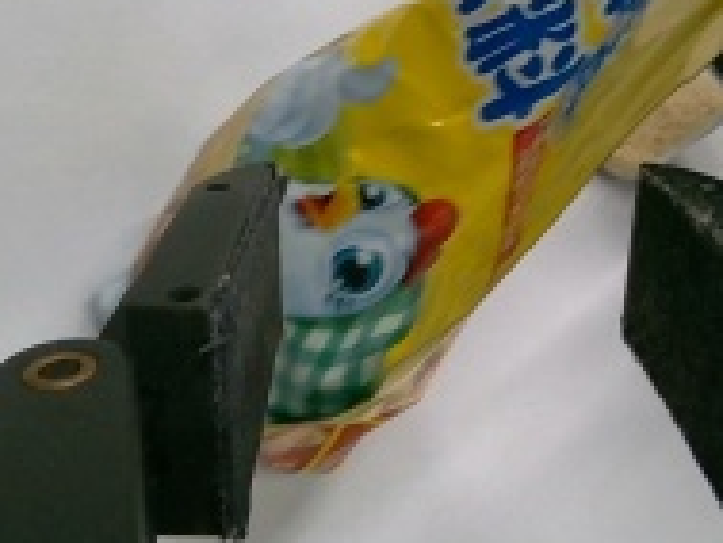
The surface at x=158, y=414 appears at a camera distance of 3 inches.
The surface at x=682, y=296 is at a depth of 4 inches.
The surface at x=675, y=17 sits 5 inches from the camera.
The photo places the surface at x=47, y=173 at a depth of 9 inches.
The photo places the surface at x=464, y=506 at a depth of 10 inches.
